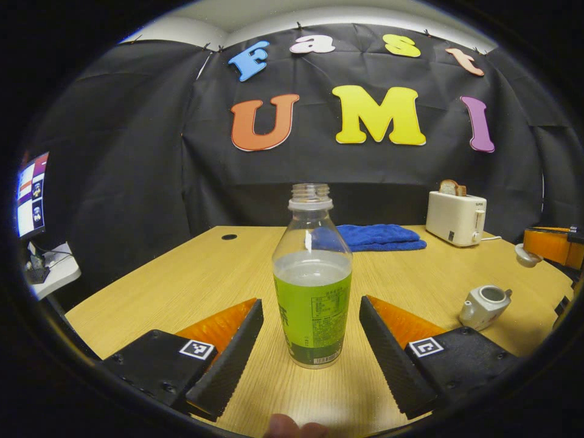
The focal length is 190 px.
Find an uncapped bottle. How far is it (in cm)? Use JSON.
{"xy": [313, 274], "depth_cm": 12.0}
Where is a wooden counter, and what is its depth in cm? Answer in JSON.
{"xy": [193, 274], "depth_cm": 35.6}
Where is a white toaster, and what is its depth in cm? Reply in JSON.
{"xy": [455, 218], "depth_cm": 41.9}
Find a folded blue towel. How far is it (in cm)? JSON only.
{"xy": [373, 236], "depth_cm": 49.3}
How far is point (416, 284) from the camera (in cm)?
28.4
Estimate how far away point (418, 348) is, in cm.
6.1
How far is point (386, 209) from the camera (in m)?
0.63
